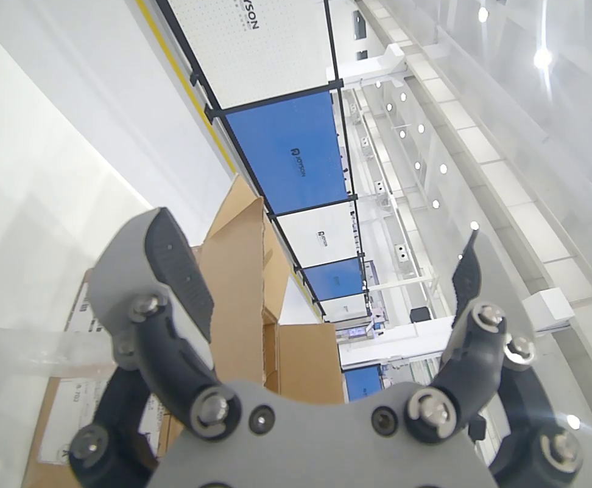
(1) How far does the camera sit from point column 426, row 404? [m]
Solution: 0.06
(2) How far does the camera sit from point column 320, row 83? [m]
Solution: 2.16
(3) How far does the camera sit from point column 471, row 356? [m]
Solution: 0.07
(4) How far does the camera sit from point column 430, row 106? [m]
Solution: 6.32
